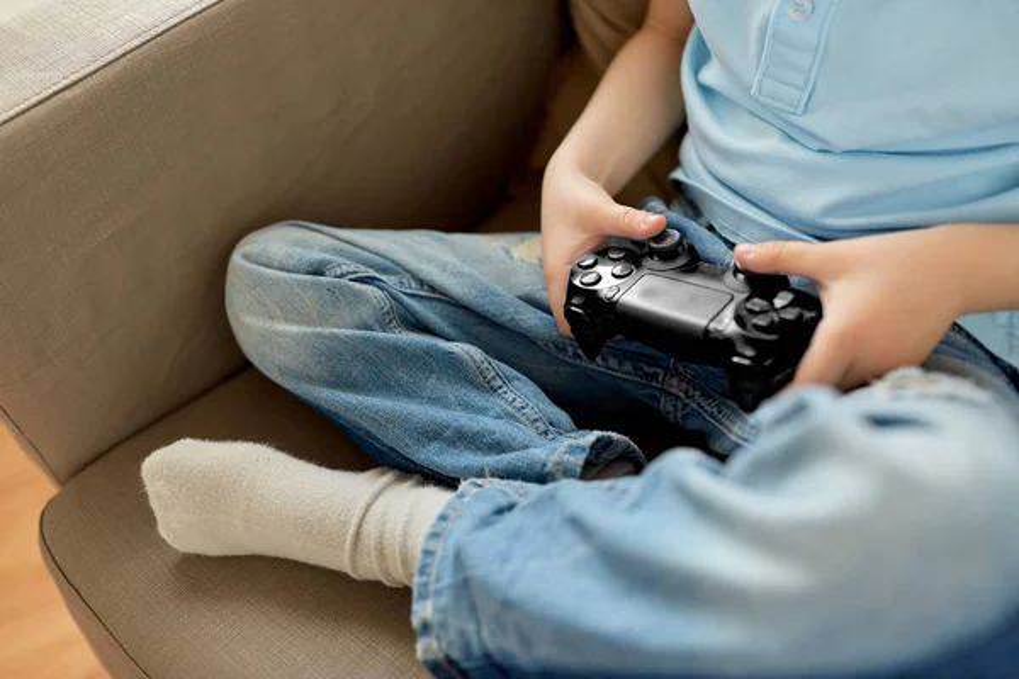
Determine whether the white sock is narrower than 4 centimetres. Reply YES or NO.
NO
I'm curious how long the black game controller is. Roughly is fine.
15 centimetres
